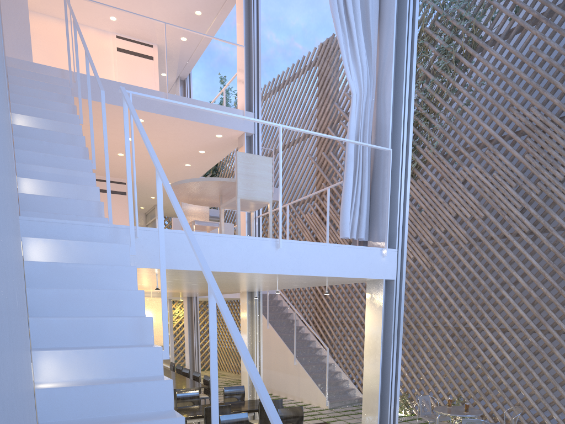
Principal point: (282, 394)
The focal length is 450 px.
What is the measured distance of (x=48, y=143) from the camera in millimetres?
2454

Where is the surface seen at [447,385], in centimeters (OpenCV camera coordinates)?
(157, -9, 433)

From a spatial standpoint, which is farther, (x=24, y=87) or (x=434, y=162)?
(x=434, y=162)

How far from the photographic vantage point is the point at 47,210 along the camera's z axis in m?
2.12

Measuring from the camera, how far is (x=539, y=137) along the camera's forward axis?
3458 millimetres

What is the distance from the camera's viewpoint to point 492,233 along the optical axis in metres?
3.81

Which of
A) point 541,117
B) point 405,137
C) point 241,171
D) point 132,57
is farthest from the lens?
point 132,57

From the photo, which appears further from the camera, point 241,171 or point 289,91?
point 289,91

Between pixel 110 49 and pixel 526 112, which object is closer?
pixel 526 112

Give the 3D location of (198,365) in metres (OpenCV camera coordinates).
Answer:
(-1.10, -0.39, 5.96)

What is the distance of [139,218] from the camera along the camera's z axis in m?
7.10

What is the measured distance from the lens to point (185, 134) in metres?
3.95

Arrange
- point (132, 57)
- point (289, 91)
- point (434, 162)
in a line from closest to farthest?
point (434, 162)
point (132, 57)
point (289, 91)

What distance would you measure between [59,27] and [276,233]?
10.3 feet

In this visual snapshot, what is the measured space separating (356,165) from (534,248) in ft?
6.28

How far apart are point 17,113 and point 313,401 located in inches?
141

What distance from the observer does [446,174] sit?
4118mm

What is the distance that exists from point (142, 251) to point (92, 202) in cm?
57

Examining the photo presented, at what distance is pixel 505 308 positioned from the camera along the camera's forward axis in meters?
3.79

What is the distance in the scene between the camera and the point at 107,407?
4.20 ft

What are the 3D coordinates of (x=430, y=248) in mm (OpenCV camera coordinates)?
(1405, -1394, 4322)

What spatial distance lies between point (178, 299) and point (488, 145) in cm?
467

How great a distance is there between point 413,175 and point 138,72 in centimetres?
296
